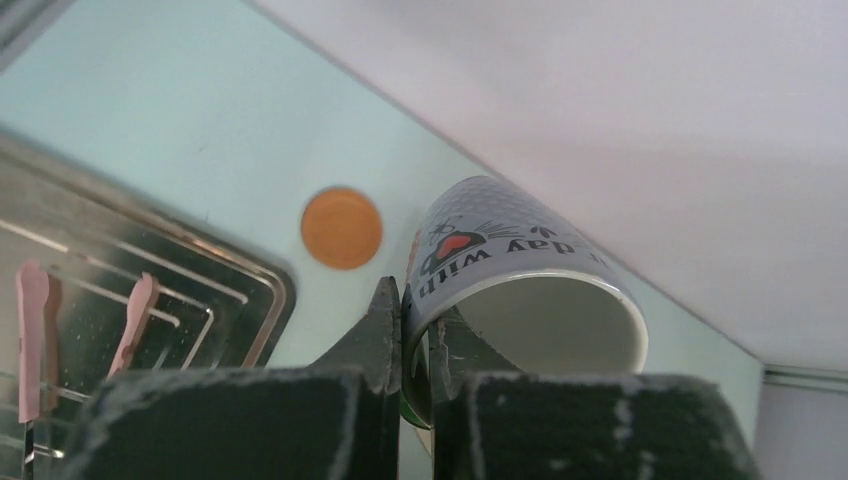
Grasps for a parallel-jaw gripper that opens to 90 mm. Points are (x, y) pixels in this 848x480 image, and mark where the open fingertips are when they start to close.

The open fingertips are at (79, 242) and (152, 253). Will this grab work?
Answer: No

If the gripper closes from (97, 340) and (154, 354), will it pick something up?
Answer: Yes

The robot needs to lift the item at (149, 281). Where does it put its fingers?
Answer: [[107, 327], [152, 337]]

